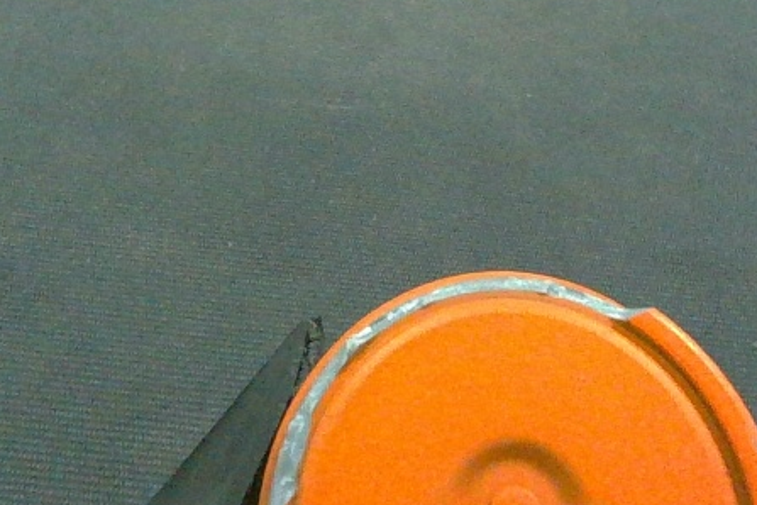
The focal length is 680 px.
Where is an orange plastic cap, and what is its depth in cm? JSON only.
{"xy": [529, 426], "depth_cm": 6.4}
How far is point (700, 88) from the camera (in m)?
0.375
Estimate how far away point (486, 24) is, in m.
0.399
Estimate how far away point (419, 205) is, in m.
0.302
